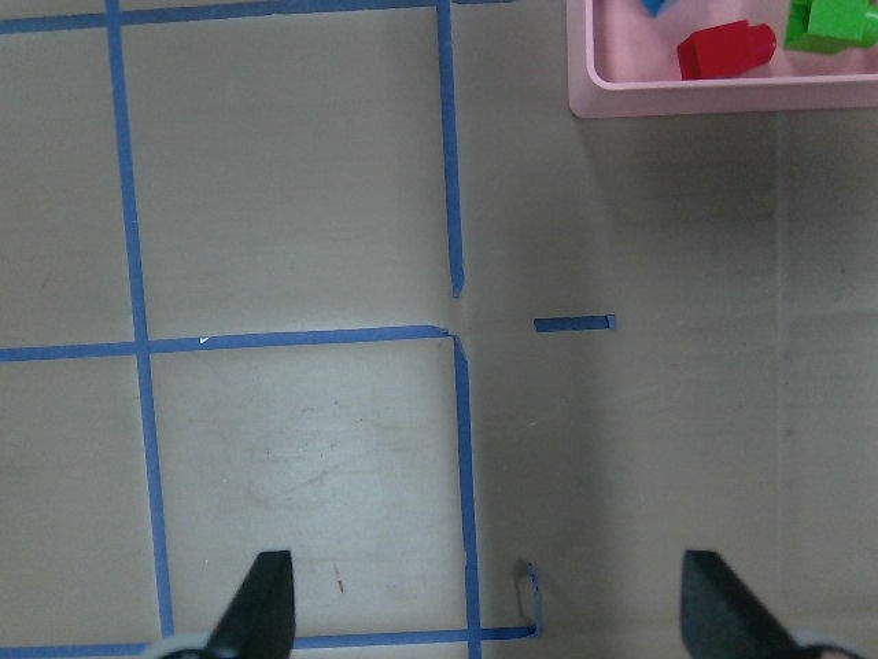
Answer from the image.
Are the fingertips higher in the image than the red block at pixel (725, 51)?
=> no
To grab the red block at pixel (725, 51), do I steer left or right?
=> right
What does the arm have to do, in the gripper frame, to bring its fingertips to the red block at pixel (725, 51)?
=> right 18.0 cm, up 21.8 cm, forward 29.3 cm
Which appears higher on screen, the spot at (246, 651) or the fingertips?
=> the fingertips
